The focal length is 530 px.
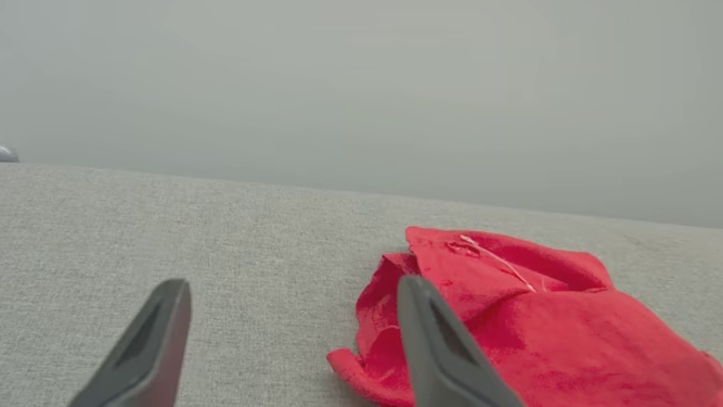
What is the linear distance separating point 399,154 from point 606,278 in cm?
42.8

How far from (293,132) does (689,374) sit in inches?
20.07

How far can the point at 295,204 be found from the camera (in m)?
0.43

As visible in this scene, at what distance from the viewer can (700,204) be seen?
0.81 metres

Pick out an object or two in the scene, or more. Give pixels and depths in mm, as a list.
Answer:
- garment [556, 396]: 237 mm

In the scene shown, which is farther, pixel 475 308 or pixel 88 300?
pixel 88 300

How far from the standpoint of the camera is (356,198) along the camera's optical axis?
1.534ft

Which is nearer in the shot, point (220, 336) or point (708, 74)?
point (220, 336)

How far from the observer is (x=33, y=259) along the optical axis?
0.981 ft

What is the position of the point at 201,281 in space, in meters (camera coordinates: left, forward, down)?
(0.098, 0.312, 0.047)

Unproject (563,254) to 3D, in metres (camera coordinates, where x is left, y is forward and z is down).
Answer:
(-0.110, 0.312, 0.029)

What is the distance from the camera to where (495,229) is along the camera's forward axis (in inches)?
18.00

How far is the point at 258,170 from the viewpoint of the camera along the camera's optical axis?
69.5cm

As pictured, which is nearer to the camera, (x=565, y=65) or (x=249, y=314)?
(x=249, y=314)

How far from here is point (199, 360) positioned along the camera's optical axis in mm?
261

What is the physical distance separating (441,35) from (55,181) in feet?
1.45

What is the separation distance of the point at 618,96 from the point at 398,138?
26.4cm

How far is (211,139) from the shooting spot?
2.186 ft
